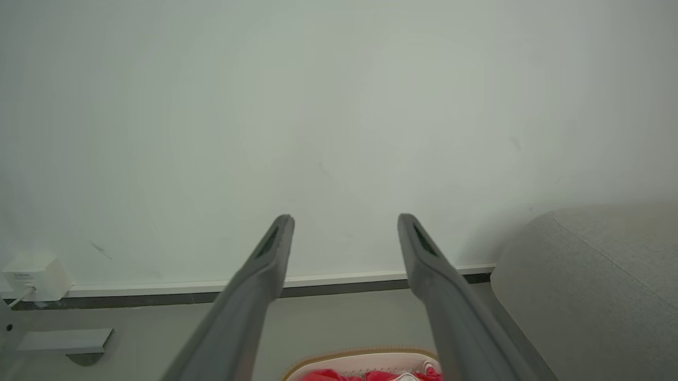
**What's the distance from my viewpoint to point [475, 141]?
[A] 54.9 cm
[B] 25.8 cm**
A

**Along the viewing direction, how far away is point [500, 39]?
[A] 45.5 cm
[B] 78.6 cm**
A

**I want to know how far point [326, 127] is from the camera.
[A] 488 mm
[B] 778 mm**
A

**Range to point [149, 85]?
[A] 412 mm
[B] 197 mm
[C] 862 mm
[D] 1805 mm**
A

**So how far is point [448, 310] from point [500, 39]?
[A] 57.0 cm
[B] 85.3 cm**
A

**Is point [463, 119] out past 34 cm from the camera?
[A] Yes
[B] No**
A

